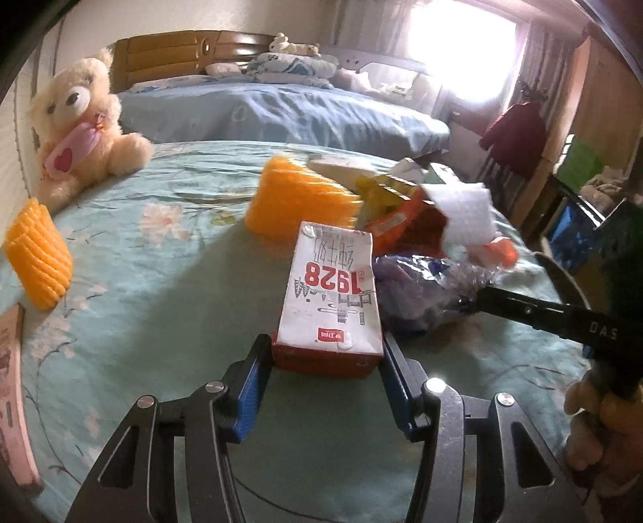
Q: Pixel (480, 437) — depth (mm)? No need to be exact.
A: 61
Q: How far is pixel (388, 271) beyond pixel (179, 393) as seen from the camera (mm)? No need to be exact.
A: 42
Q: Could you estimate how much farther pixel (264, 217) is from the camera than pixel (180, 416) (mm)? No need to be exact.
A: 144
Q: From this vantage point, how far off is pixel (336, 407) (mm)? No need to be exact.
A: 126
